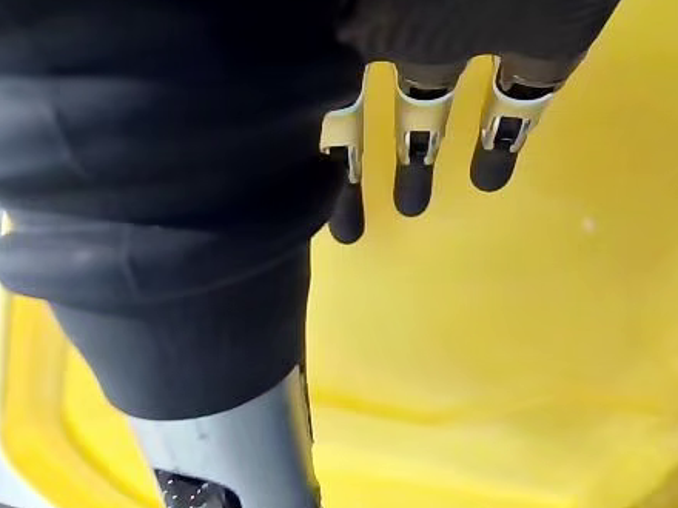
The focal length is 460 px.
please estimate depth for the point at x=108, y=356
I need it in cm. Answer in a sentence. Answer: The range from the camera to the point at x=108, y=356 is 5.5 centimeters.
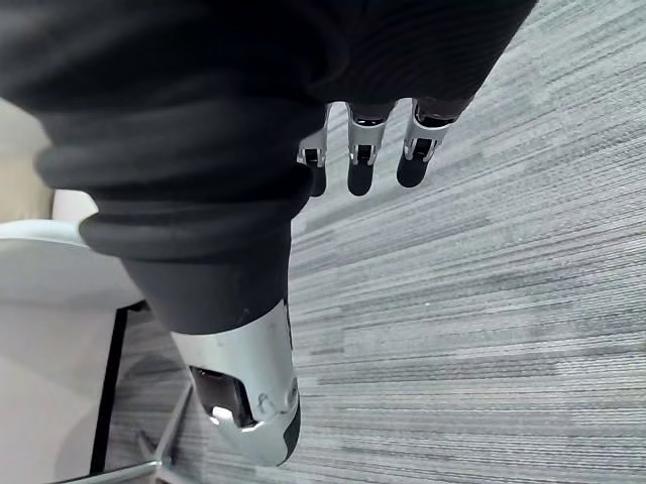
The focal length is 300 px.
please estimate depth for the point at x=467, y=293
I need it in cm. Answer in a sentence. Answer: The range from the camera to the point at x=467, y=293 is 54.7 centimeters.
